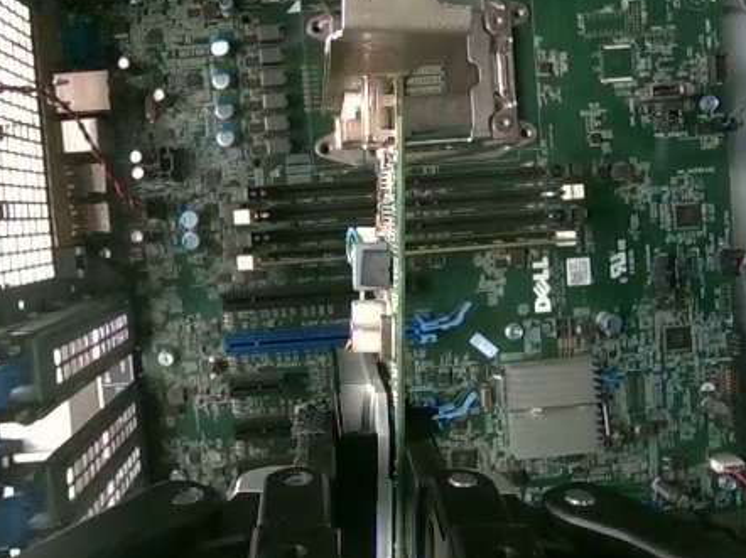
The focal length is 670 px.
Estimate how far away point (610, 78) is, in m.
0.310
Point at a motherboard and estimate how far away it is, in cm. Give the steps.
Location: (561, 263)
Edges: (127, 217), (727, 185)
Size in the image = √((727 − 127)² + (217 − 185)²) = 601 px
Physical size ≈ 28.3 cm
Depth = focal length × physical size ÷ size in the image = 670 × 28.3 ÷ 601 = 31.5 cm
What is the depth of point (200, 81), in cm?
30.7
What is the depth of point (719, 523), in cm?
31.1
